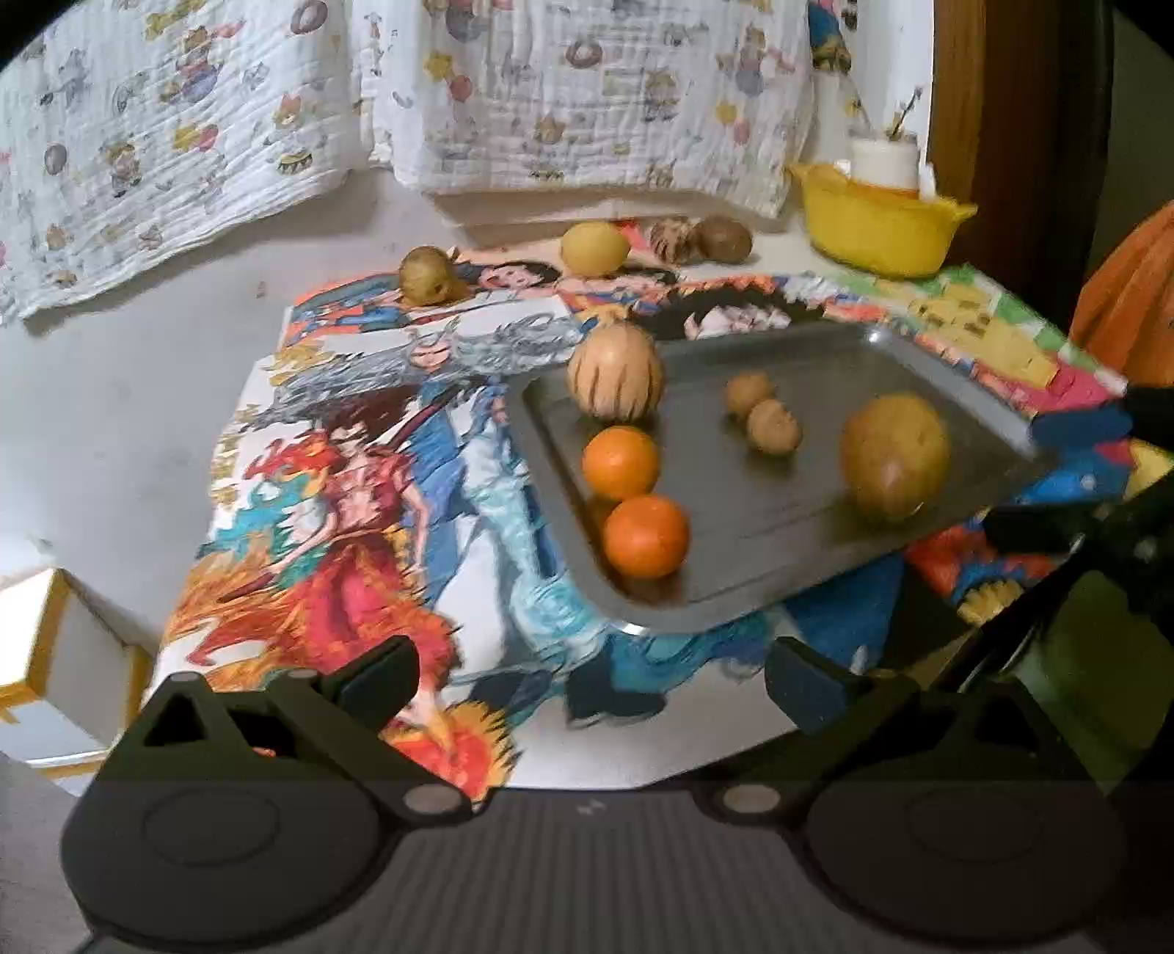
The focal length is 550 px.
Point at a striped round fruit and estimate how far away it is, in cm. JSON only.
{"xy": [615, 371], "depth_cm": 27.3}
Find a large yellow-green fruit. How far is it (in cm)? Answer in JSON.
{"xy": [894, 457], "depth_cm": 19.5}
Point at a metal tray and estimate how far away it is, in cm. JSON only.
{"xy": [778, 529], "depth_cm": 23.4}
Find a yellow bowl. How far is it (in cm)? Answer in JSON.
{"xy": [877, 221], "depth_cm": 43.3}
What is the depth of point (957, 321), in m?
0.425
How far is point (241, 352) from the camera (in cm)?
49.4
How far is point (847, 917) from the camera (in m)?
0.036
